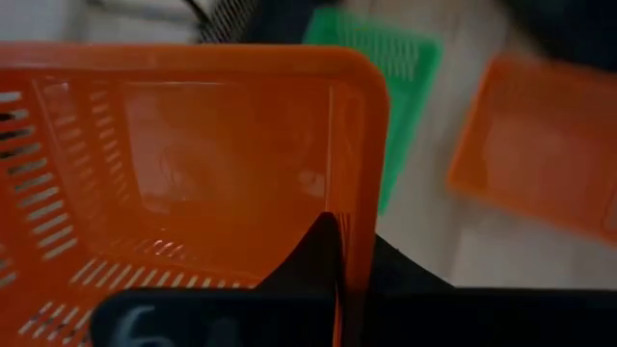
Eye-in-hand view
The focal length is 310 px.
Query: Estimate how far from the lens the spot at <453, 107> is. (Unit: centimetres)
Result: 30.3 centimetres from the camera.
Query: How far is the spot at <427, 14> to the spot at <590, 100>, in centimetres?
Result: Approximately 16.8 centimetres.
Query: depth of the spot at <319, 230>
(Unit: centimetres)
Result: Estimated at 8.9 centimetres.
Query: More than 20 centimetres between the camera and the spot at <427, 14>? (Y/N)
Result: Y
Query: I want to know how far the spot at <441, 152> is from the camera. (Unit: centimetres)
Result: It's 30.2 centimetres away.
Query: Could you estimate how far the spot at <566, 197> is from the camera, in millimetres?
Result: Estimated at 276 millimetres.
